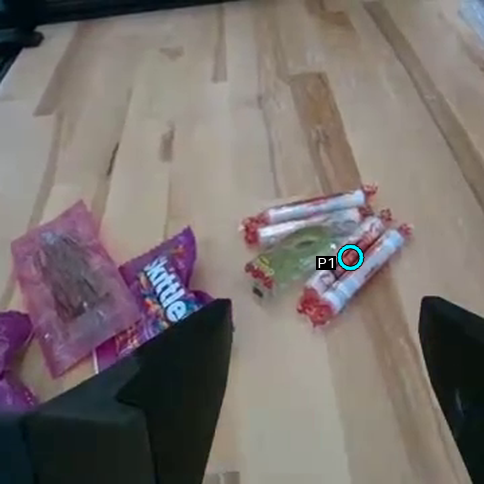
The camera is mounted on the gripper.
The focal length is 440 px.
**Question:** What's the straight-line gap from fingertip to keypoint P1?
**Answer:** Approx. 13.9 cm.

